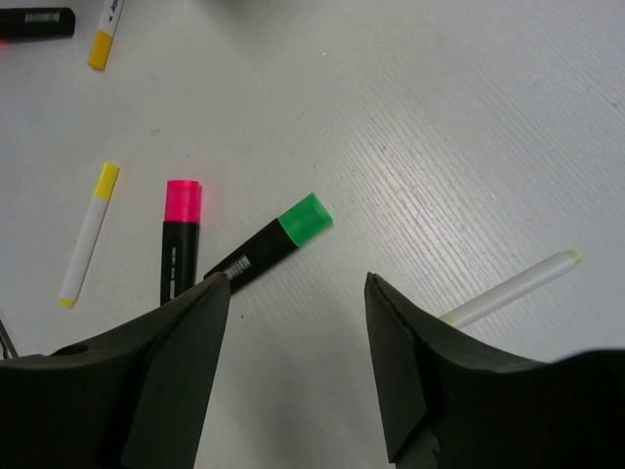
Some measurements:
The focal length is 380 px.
Measured from the camera, the pink-capped highlighter located at (181, 225) is 29 cm away.
The gripper's remaining advance to be level with the longer white pen located at (76, 271) is 9 cm.
The horizontal offset in the image from the tool tip to the longer white pen located at (76, 271) is 19 cm left.
To line up with the pink-capped highlighter located at (181, 225), the gripper must shift left.
